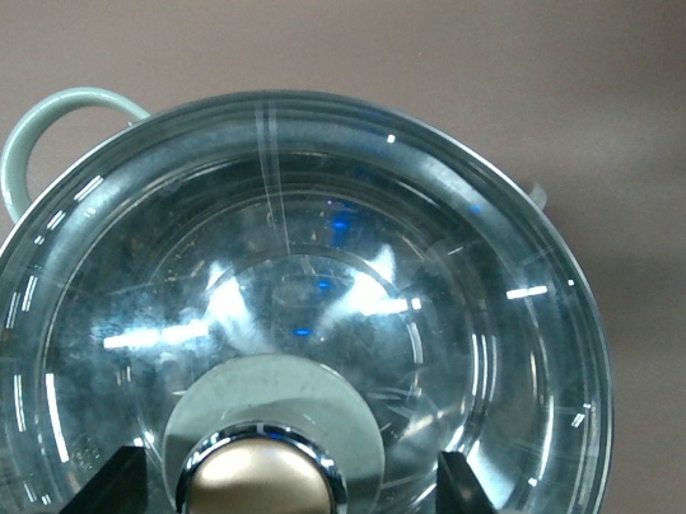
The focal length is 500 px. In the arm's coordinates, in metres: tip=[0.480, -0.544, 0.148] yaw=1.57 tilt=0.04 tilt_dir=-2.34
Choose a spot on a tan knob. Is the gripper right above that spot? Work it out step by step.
Tan knob: at (257, 498)
Going straight down, the gripper lands at: (292, 476)
Gap right in the picture: about -0.005 m
Gap up in the picture: about 0.012 m, after correcting for the viewing angle (in raw pixels, the point is below the landing spot)
Picture right, in the arm's axes = (cos(yaw), sin(yaw)) = (cos(1.57), sin(1.57)) = (0.001, 1.000)
Picture up, in the arm's axes = (-sin(yaw), cos(yaw)) = (-1.000, 0.001)
Move = gap right * picture right + gap up * picture up = -0.005 * (0.001, 1.000) + 0.012 * (-1.000, 0.001) = (-0.012, -0.005) m
Target = tip + move = (0.480, -0.544) + (-0.012, -0.005) = (0.468, -0.549) m
Length of the move = sqrt((-0.012)^2 + (-0.005)^2) = 0.013 m
Lined up (within 0.02 m)? 0.013 < 0.02, so yes
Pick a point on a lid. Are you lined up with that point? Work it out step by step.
Lid: at (295, 298)
Going straight down, the gripper lands at: (292, 476)
Gap right in the picture: about -0.001 m
Gap up in the picture: about 0.056 m
Picture right, in the arm's axes = (cos(yaw), sin(yaw)) = (cos(1.57), sin(1.57)) = (0.001, 1.000)
Picture up, in the arm's axes = (-sin(yaw), cos(yaw)) = (-1.000, 0.001)
Move = gap right * picture right + gap up * picture up = -0.001 * (0.001, 1.000) + 0.056 * (-1.000, 0.001) = (-0.056, -0.001) m
Target = tip + move = (0.480, -0.544) + (-0.056, -0.001) = (0.424, -0.545) m
Length of the move = sqrt((-0.056)^2 + (-0.001)^2) = 0.056 m
Lined up (within 0.02 m)? 0.056 >= 0.02, so no
